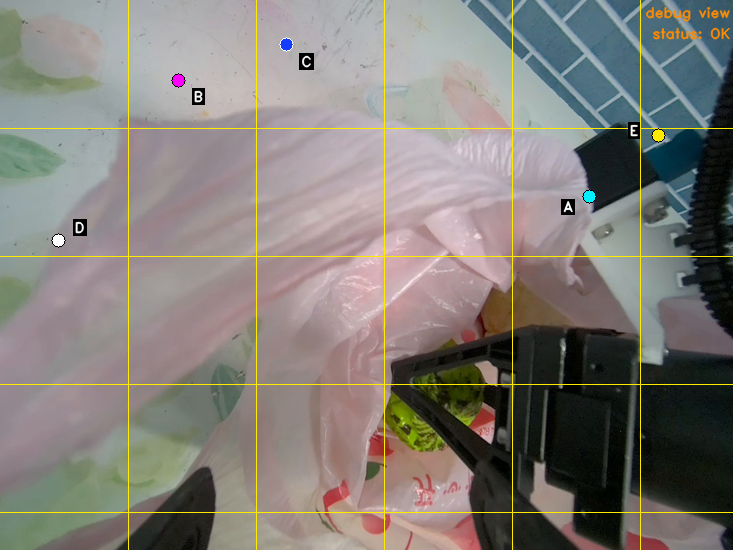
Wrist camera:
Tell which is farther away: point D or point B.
point B
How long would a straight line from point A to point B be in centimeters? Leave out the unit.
25.9
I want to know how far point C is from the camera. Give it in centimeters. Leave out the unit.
28.4
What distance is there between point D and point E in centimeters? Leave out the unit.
81.9
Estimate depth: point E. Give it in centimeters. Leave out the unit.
59.3
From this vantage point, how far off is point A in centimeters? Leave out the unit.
12.8
